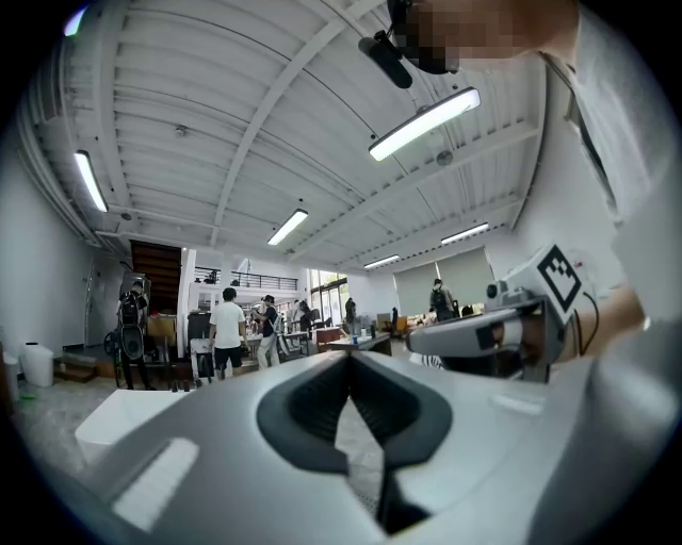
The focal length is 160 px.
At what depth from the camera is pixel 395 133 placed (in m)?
1.15

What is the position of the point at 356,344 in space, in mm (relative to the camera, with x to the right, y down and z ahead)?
(118, 833, 1738)

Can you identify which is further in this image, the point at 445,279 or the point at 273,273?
the point at 273,273

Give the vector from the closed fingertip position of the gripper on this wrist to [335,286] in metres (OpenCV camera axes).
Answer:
(-0.371, 0.462, 5.214)

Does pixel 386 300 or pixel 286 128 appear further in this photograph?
pixel 386 300

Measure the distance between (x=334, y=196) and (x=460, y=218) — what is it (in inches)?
109.79

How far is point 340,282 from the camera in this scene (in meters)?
5.26

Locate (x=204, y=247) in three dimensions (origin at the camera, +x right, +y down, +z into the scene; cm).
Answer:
(-289.6, -49.1, 264.6)

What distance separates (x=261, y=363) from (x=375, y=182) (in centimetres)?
356.2

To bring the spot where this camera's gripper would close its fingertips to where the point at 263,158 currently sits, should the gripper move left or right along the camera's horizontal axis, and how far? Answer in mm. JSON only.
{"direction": "left", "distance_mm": 951}

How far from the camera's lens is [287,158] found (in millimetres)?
1575

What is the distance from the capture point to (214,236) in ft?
8.27

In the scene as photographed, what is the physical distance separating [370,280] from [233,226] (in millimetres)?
4253

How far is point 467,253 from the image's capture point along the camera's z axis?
4222mm

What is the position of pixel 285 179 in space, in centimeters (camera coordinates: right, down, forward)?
(-79.9, -121.1, 187.0)

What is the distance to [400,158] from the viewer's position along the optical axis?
5.655 ft

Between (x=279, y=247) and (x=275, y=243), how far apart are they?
975 millimetres

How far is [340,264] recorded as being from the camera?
4.99 metres

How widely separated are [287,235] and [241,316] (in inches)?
72.70

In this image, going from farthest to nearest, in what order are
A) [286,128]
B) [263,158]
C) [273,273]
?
[273,273], [263,158], [286,128]

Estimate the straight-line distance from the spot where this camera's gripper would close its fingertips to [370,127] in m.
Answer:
1.96

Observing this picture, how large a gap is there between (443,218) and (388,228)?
1.31 m

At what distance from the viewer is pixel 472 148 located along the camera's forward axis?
1364 millimetres

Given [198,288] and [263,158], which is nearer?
[263,158]

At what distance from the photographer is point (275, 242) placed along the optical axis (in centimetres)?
277.6

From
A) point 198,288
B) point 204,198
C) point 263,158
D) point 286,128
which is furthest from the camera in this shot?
point 198,288

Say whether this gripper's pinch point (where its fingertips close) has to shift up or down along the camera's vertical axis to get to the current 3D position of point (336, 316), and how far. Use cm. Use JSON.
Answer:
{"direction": "down", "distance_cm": 146.1}
